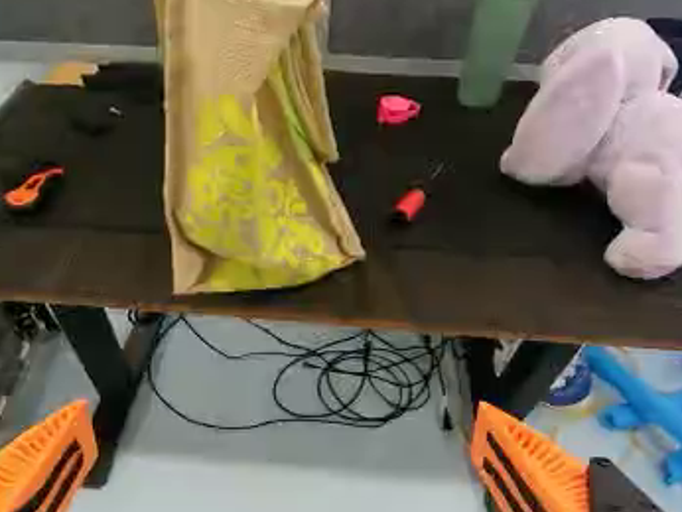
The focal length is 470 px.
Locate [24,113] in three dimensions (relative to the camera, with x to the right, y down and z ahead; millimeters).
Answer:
(-553, -250, 797)

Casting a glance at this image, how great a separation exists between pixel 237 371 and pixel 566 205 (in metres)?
0.860

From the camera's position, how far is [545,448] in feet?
0.494

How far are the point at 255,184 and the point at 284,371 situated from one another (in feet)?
2.927

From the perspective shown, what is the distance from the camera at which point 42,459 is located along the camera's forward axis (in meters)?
0.124

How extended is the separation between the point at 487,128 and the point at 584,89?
0.882 feet

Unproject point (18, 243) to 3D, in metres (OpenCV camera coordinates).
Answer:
(-0.404, -0.017, 0.552)

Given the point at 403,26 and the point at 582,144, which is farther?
the point at 403,26

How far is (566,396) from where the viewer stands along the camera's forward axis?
45.18 inches

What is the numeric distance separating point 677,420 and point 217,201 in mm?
1147

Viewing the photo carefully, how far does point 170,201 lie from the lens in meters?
0.436

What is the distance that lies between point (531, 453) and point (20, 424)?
125.7 centimetres

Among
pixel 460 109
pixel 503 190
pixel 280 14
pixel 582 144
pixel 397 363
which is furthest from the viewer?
pixel 397 363

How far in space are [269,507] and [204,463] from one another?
0.183m

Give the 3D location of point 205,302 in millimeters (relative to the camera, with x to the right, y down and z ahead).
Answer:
(-153, 53, 517)

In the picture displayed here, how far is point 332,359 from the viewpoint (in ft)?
4.164

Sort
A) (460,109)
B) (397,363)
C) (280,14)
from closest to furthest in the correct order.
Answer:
(280,14), (460,109), (397,363)

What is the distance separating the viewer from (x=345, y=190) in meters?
0.696

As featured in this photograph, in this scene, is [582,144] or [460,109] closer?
[582,144]

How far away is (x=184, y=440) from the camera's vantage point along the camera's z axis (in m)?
1.046

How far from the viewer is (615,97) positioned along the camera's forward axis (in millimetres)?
592

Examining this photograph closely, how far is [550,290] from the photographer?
1.886 feet

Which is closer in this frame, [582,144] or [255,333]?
[582,144]
